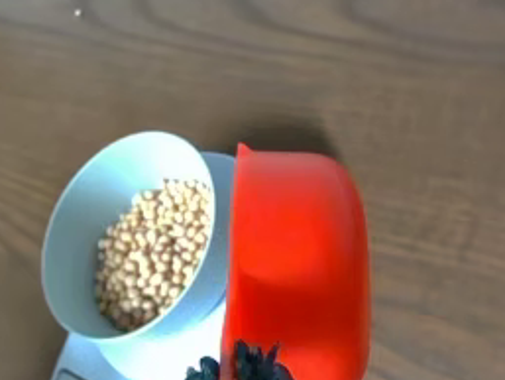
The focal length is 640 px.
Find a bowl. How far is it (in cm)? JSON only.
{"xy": [150, 158], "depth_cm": 37.0}
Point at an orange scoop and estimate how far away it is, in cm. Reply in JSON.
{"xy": [297, 292], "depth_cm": 11.7}
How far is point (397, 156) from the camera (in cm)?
36.8
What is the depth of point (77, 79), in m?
0.566
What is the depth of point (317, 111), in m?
0.412
